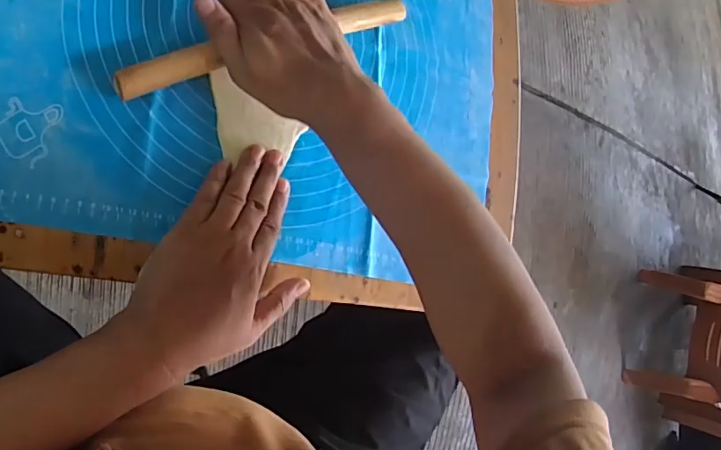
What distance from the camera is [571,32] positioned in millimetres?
1643

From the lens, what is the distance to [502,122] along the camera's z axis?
0.581 m

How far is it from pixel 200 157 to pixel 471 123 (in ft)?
0.945

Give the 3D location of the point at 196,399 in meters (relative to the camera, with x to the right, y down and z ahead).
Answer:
(-0.121, 0.133, 0.381)

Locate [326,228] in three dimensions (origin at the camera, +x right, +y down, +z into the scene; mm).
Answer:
(-29, 3, 457)

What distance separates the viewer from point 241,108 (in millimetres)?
409

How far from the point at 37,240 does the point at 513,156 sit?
483mm

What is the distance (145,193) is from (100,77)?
0.095 m

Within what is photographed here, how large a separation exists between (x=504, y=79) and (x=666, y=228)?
1.727 metres

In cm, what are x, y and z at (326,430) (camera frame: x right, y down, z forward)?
(-2.7, 20.6, 52.3)

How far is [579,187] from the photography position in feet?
5.272

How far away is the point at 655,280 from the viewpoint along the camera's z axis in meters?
1.905

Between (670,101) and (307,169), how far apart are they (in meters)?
2.176

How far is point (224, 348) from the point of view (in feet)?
1.180

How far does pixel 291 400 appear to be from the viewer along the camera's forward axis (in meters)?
0.554

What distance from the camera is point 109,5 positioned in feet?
1.177

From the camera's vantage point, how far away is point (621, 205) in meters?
1.736
